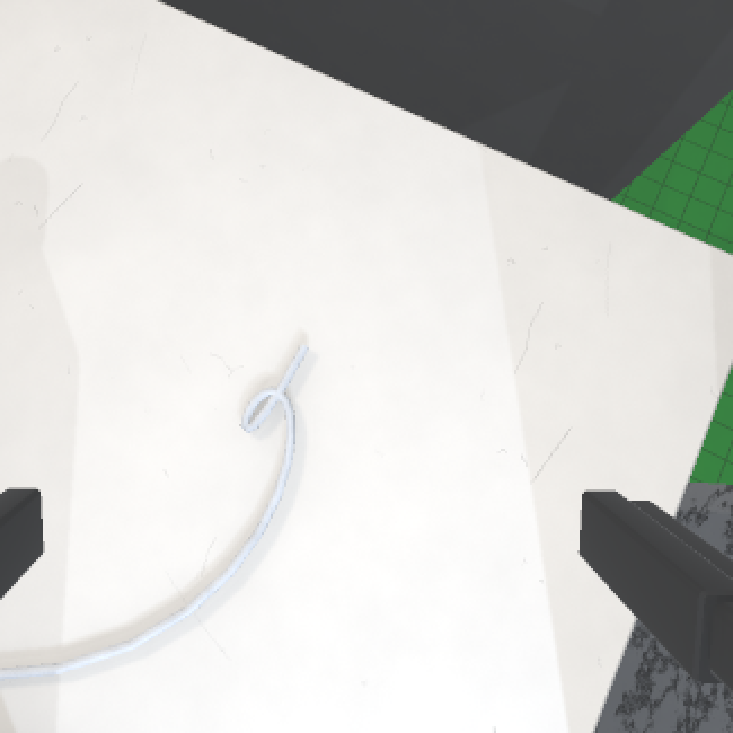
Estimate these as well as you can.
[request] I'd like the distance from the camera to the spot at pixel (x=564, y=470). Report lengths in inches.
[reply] 11.4 inches
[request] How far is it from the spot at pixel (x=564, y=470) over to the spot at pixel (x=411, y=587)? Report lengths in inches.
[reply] 3.5 inches
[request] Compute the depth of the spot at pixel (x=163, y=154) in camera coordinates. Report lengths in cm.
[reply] 29.9 centimetres
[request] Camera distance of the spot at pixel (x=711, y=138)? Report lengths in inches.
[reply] 48.5 inches
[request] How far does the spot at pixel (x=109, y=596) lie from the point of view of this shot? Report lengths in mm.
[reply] 265 millimetres
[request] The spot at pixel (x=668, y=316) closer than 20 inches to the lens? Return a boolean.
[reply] true
